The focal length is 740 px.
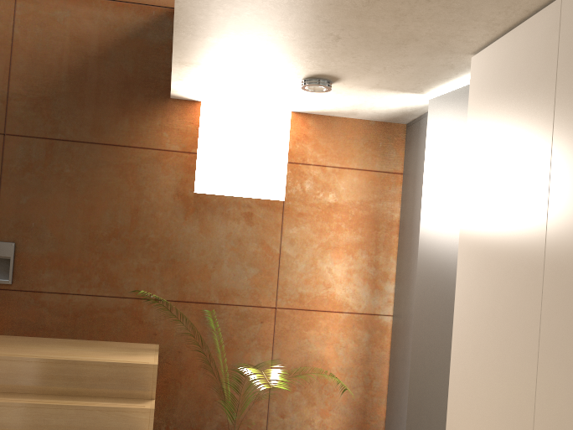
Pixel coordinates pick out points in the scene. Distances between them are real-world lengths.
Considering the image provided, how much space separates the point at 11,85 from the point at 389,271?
2730 millimetres

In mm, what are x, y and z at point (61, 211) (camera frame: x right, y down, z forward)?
(-1428, -20, 4719)

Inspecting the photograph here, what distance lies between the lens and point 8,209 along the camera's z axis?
4669mm

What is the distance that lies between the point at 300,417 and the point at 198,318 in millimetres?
953

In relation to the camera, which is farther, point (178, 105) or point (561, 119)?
point (178, 105)

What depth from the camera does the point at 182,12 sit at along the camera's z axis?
10.7 ft

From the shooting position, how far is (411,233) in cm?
480

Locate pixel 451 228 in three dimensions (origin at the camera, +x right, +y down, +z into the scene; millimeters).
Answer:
(872, 72, 3939)

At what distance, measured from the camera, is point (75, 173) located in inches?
187

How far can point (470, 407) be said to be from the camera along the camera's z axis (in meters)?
3.15

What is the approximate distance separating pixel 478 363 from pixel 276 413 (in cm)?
207

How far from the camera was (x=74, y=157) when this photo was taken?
476 cm

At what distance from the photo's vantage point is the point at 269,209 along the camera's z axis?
494 centimetres

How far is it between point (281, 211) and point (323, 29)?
1809mm

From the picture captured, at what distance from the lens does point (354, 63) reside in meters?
3.81

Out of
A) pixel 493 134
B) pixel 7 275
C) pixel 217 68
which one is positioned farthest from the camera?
pixel 7 275

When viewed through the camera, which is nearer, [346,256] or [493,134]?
[493,134]

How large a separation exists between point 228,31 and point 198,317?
2.05m

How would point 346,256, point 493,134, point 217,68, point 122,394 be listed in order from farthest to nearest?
1. point 346,256
2. point 217,68
3. point 122,394
4. point 493,134

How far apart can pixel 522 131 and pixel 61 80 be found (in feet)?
9.96

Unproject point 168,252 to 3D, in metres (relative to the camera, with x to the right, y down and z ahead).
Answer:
(-0.76, 0.25, 4.81)

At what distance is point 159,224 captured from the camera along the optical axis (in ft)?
15.8

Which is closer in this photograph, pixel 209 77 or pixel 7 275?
pixel 209 77
